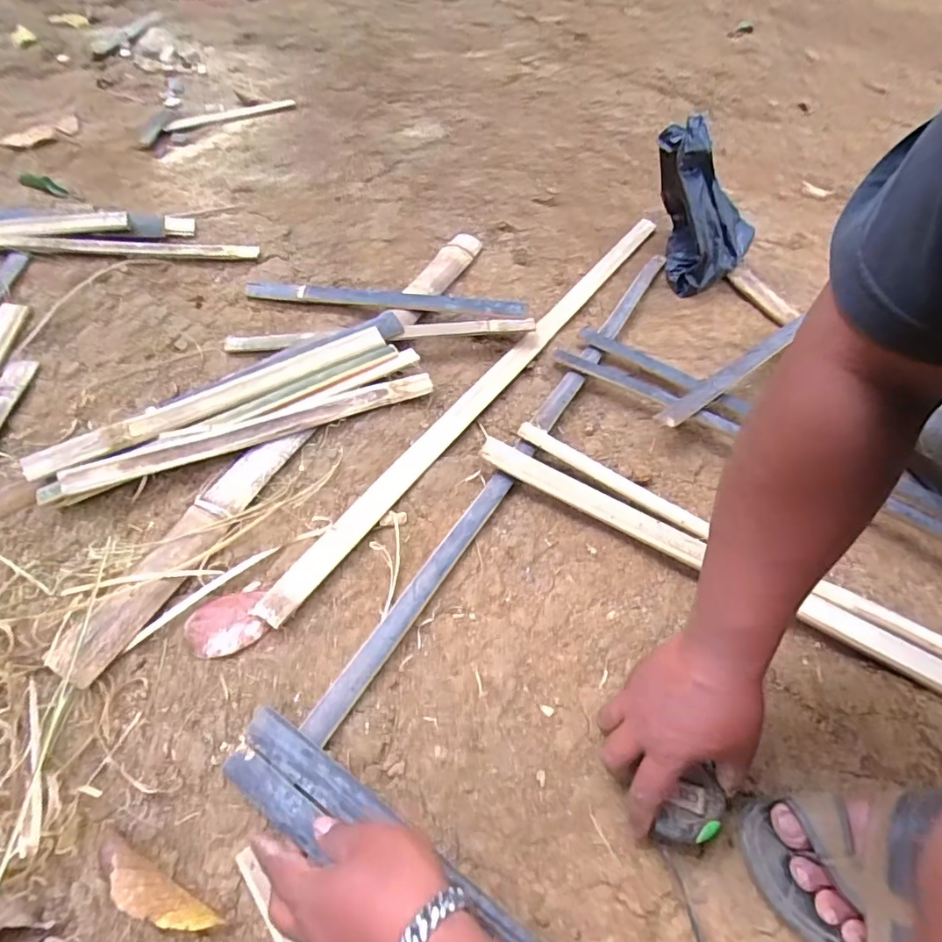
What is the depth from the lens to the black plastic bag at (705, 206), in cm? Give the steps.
Edges: (697, 114), (708, 289)
Physical size across the line of sight: about 26.7 cm
Size in the image = sqrt((708 - 697)^2 + (289 - 114)^2) = 175 px
Focal length: about 520 px
Depth = focal length * physical size / size in the image = 520 * 26.7 / 175 = 79.3 cm
